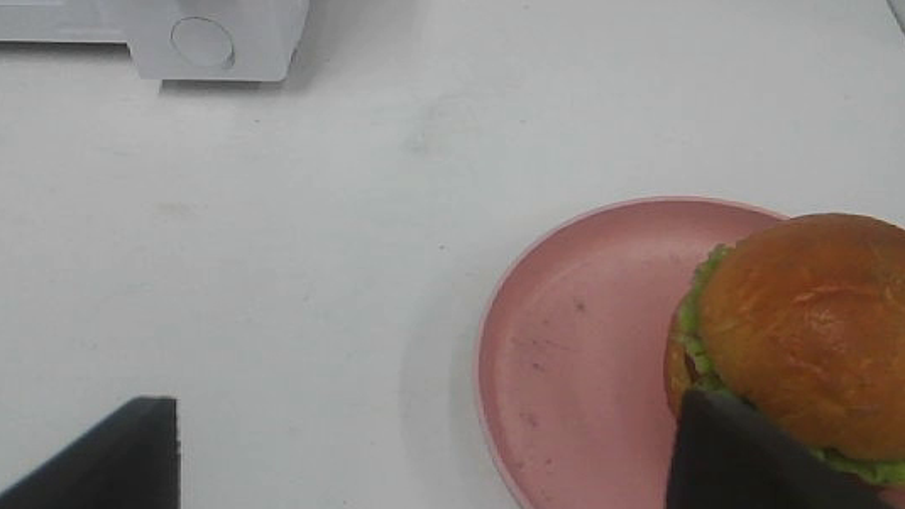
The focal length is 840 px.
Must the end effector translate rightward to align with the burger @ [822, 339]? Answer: Yep.
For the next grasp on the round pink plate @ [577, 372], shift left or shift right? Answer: Right.
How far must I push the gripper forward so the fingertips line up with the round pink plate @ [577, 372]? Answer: 24.2 cm.
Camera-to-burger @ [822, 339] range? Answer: 30.0 cm.
